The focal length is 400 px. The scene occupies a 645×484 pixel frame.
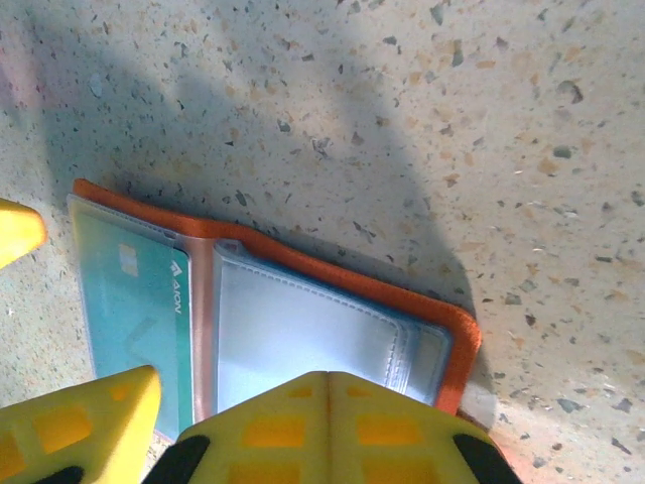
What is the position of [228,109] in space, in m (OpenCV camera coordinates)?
(-0.027, -0.038, 0.110)

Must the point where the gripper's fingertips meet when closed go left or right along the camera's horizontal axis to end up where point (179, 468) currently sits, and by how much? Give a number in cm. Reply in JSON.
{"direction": "left", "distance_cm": 2.2}

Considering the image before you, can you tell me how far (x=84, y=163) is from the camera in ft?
0.510

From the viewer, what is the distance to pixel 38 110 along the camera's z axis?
0.161 m

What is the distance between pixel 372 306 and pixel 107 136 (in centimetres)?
11.5

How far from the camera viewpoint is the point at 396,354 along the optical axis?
0.095 m

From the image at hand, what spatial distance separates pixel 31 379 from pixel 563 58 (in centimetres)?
32.9

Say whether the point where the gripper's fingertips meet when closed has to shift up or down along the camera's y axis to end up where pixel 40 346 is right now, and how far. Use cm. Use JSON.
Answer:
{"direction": "down", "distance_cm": 2.6}

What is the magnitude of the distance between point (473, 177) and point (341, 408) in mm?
53

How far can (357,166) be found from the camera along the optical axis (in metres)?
0.095

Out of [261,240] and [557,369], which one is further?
[261,240]

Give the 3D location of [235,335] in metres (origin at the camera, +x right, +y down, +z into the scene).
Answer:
(-0.026, 0.027, 0.118)

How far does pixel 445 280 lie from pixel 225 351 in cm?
7.1

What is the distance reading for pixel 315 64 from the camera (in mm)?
93

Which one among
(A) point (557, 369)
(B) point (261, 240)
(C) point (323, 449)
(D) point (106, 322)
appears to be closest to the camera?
(C) point (323, 449)

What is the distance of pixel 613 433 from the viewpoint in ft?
0.271

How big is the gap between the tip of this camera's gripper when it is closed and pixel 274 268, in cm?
3.5

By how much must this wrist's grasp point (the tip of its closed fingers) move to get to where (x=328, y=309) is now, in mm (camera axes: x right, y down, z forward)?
(0, -19, 7)

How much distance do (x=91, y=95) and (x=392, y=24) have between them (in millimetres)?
114

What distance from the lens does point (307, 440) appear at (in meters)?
0.063

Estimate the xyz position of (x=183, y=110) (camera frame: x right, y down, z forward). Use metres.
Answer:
(-0.043, -0.041, 0.119)

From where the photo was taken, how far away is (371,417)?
0.232 ft

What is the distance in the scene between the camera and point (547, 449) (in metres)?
0.091

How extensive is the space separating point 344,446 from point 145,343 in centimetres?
10.8

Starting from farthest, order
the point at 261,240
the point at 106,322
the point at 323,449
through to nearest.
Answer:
1. the point at 106,322
2. the point at 261,240
3. the point at 323,449

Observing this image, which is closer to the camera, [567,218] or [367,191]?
[567,218]
